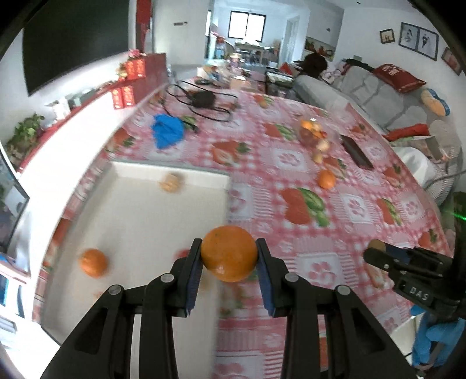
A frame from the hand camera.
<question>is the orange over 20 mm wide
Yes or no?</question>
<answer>yes</answer>
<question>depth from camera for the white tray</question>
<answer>226 mm</answer>
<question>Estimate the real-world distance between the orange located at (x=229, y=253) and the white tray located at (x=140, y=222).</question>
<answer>180 mm</answer>
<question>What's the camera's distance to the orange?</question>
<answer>95 mm</answer>
